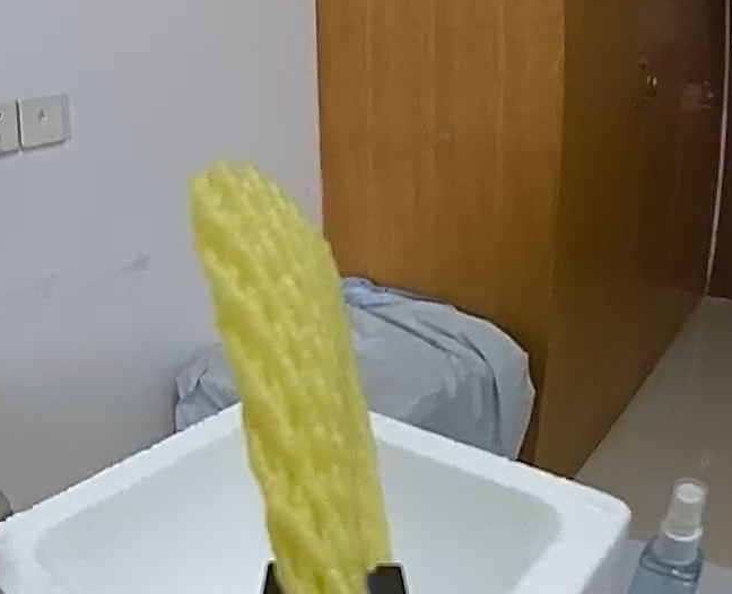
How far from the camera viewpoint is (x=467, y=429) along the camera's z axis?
1.29 m

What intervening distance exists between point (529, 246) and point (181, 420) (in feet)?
2.55

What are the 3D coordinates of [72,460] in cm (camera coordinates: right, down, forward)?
(-55.0, 29.5, 119.1)

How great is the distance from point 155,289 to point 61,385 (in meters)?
0.26

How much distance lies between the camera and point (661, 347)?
260.2cm

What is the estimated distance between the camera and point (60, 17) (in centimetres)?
102.4

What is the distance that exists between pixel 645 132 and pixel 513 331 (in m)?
0.83

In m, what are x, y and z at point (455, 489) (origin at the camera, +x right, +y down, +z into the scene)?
(0.036, 0.075, 0.265)

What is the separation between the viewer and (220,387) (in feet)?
4.23

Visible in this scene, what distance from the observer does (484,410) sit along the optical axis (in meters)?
1.32

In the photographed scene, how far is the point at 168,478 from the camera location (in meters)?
0.27

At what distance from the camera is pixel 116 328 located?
4.063 ft

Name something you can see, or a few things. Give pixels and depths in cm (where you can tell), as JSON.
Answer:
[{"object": "yellow foam net sleeve", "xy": [298, 405]}, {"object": "white foam box", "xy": [181, 578], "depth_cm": 28.0}]

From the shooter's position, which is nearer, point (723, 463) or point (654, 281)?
point (723, 463)

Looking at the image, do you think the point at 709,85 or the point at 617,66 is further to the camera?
the point at 709,85

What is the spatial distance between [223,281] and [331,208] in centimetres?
156.4

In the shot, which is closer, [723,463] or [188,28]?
[188,28]

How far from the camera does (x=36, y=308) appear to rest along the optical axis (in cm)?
109.0
